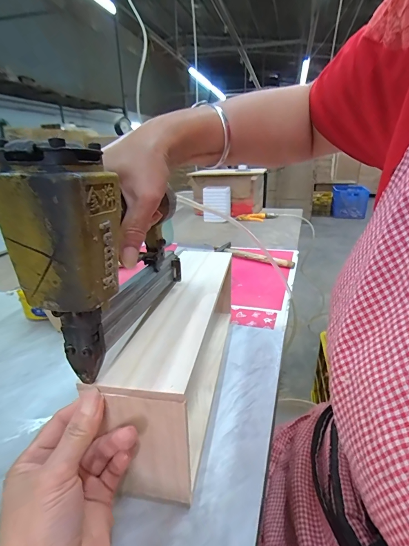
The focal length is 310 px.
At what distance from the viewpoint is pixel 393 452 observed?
0.433 ft

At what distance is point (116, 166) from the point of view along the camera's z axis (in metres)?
0.245

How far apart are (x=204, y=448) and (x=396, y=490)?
23.0cm

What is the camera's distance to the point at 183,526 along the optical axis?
259 millimetres

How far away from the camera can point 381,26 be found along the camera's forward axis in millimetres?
238

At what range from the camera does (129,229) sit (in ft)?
0.812

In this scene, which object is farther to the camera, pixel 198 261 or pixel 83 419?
pixel 198 261

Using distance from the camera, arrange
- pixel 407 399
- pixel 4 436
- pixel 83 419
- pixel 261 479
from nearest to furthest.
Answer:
1. pixel 407 399
2. pixel 83 419
3. pixel 261 479
4. pixel 4 436

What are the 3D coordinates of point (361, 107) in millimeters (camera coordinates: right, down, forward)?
(140, -147, 270)

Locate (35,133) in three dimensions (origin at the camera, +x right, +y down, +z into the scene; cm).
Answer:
(-72.7, -60.3, 134.0)

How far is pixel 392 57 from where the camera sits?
0.229 meters

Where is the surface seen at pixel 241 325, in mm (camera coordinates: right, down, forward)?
(67, 94, 551)

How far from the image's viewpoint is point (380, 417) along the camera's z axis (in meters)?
0.145

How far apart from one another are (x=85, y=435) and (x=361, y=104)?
1.155ft

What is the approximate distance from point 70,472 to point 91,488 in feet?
0.162

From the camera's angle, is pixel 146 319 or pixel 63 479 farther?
pixel 146 319

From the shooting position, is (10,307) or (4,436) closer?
(4,436)

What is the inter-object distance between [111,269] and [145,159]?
3.99 inches

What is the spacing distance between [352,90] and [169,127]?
17.0 centimetres

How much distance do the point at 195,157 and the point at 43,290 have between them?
0.638 ft

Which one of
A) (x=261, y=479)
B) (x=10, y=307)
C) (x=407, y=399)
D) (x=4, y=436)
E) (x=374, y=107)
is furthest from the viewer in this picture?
(x=10, y=307)

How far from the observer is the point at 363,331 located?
18.2cm

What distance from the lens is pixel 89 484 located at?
0.242m
